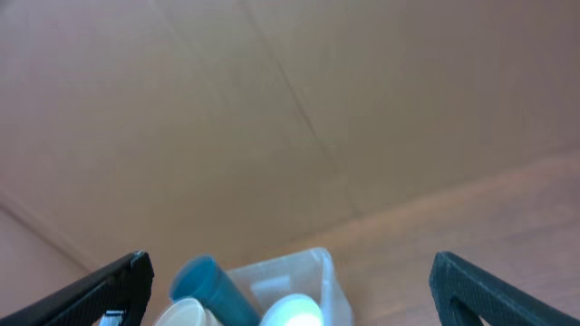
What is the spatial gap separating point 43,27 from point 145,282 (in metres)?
0.698

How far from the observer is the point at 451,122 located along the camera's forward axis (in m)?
0.578

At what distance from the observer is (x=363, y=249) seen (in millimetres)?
635

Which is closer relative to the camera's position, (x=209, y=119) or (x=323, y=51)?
(x=323, y=51)

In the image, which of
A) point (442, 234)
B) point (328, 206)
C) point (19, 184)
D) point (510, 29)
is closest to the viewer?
point (510, 29)

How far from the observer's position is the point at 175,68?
0.575 meters

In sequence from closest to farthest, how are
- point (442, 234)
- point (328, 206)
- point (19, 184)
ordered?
point (442, 234), point (328, 206), point (19, 184)

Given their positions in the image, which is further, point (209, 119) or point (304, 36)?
point (209, 119)

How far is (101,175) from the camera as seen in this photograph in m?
0.732

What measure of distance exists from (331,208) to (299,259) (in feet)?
0.752

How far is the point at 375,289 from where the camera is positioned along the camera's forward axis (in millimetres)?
543

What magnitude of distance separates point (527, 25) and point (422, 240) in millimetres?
412

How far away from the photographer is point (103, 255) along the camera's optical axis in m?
0.904

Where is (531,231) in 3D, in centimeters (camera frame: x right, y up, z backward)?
(40.5, -11.6, -48.2)

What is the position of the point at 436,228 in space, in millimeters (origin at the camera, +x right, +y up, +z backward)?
(296, -133, -581)

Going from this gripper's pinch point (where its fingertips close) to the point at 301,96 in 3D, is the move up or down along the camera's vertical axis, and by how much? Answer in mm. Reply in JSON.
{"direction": "up", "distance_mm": 164}

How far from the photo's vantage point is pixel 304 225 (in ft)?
2.489

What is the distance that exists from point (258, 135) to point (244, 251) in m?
0.373

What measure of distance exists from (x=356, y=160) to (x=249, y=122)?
24.6cm

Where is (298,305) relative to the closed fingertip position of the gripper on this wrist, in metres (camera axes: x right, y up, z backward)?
(0.021, -0.228, -0.439)

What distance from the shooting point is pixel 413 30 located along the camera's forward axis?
0.501 metres

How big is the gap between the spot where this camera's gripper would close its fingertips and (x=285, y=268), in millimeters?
464

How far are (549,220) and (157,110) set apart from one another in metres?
0.755

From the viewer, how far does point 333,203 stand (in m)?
0.712

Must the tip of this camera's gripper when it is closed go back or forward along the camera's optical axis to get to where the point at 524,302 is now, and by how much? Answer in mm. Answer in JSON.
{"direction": "back", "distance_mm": 33}

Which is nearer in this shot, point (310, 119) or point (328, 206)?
point (310, 119)

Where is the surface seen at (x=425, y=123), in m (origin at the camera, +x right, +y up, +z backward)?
(0.276, 0.076, -0.585)
